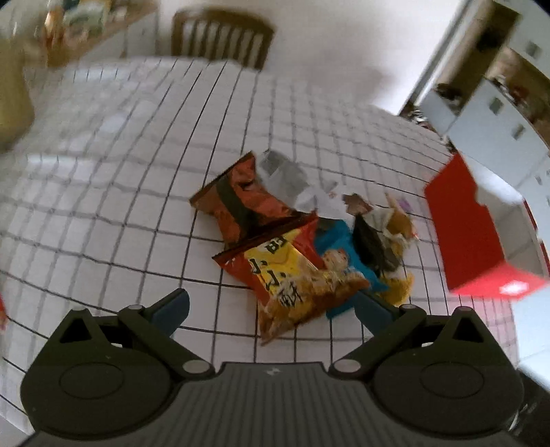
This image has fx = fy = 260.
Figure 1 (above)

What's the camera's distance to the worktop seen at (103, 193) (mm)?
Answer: 251 millimeters
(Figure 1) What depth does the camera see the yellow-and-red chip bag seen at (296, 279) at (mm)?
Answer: 185 millimeters
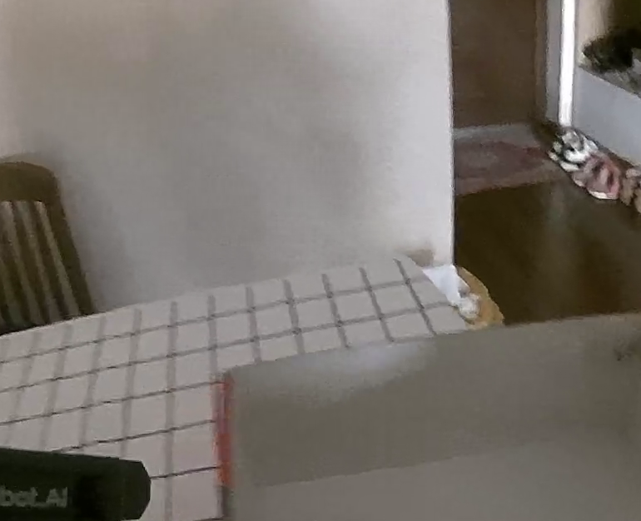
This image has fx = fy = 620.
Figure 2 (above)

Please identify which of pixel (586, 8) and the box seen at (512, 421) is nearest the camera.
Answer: the box seen at (512, 421)
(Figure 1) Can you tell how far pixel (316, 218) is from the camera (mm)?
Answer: 205 millimeters
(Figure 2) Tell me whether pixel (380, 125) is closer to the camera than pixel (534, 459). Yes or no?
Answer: no
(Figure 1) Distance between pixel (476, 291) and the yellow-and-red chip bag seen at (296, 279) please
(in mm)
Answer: 305 millimeters
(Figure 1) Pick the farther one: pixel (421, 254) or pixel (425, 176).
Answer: pixel (425, 176)
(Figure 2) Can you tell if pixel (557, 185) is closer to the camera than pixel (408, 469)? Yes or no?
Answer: no
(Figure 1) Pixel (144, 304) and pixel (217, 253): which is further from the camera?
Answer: pixel (217, 253)
